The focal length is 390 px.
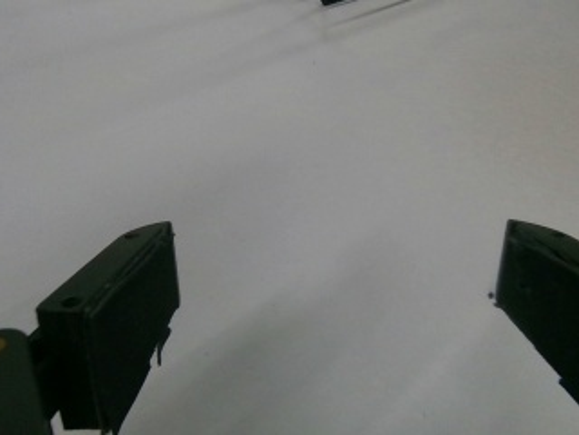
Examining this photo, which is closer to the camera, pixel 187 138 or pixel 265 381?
pixel 265 381

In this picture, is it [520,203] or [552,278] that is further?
[520,203]

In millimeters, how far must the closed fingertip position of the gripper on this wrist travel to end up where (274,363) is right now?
48

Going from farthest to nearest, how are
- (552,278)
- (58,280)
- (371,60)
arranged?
(371,60) → (58,280) → (552,278)

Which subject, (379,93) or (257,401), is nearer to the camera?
(257,401)

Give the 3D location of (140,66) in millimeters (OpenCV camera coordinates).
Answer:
(-85, -86, 225)

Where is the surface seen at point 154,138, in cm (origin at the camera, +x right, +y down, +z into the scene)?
(-6.5, -3.8, 19.1)

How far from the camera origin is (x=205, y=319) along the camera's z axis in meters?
0.139

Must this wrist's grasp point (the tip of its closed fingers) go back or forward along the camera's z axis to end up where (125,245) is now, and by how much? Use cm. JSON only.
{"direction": "back", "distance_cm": 3.3}

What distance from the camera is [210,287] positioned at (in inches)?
5.78

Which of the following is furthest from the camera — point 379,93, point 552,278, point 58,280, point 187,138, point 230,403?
point 379,93

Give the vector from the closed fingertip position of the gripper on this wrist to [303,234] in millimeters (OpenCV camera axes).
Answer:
(-6, 0, 50)

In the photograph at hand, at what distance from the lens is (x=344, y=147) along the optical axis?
196mm

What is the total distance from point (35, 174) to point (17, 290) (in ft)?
0.187

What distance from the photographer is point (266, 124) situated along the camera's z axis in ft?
0.665

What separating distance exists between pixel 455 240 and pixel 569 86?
0.161 metres

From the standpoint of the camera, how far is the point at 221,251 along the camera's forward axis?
0.513 feet

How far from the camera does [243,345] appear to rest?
0.135 metres

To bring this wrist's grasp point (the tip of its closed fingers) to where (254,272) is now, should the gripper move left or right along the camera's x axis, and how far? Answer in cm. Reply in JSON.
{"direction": "left", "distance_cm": 2.5}

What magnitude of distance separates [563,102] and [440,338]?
0.604 ft

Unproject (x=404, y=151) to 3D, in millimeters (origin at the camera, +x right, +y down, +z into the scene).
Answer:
(58, -33, 198)

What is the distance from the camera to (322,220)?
0.169m

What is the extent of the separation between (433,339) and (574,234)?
0.091 metres

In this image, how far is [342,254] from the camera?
0.522ft

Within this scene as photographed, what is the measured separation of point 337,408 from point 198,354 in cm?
4.9

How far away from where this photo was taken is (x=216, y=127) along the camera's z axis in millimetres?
199

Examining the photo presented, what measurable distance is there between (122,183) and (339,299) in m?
0.106
